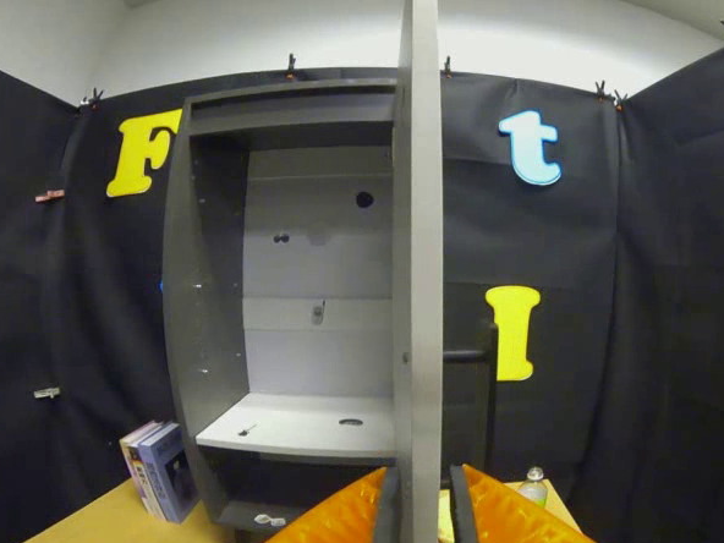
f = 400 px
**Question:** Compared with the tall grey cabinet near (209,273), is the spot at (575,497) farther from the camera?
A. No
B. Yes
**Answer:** B

